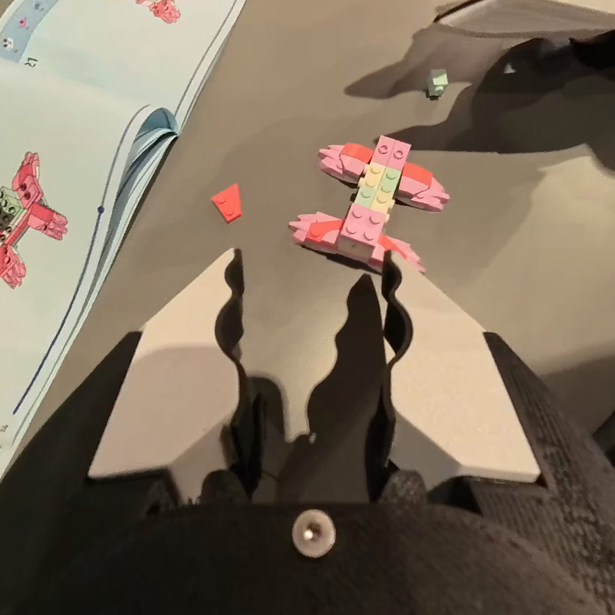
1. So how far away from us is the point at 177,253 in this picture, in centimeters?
About 18.0 centimeters
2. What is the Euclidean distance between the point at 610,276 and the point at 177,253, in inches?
About 8.6 inches
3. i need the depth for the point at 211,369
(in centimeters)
About 8.3 centimeters
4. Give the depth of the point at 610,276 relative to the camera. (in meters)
About 0.175 meters
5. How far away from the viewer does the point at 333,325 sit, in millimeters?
About 172 millimeters
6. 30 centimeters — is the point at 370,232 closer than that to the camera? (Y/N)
Y
